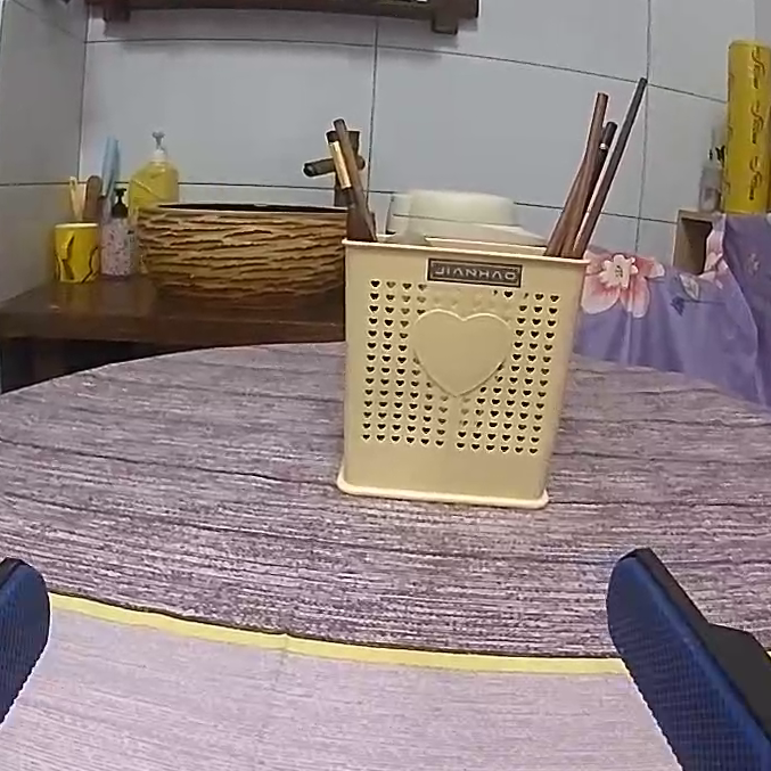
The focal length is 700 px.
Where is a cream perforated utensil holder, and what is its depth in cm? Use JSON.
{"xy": [456, 378], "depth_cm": 39.6}
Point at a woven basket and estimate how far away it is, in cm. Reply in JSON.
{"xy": [238, 247], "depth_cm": 95.0}
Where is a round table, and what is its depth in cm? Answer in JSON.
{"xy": [212, 487], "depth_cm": 42.1}
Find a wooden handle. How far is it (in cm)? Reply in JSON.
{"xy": [355, 182], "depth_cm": 44.0}
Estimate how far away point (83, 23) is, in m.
1.22
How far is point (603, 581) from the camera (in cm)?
33.0
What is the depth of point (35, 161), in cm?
110.3
